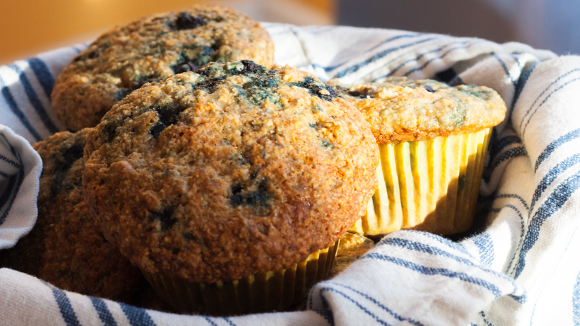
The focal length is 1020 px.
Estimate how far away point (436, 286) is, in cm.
25.7
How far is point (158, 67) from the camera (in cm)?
34.9
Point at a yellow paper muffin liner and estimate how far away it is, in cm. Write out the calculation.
Location: (247, 288)
Edge pixels: (162, 298), (330, 272)
Span in the image = √((330 − 162)² + (298 − 272)²) = 170 px
Real span ≈ 4.7 cm
Distance = focal length × real span ÷ span in the image = 1020 × 4.7 ÷ 170 = 28.2 cm
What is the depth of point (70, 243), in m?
0.310
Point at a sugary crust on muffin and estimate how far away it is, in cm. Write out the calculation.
Location: (229, 172)
Edge pixels: (86, 188), (377, 151)
Span in the image = √((377 − 86)² + (188 − 151)²) = 293 px
Real span ≈ 8.1 cm
Distance = focal length × real span ÷ span in the image = 1020 × 8.1 ÷ 293 = 28.2 cm
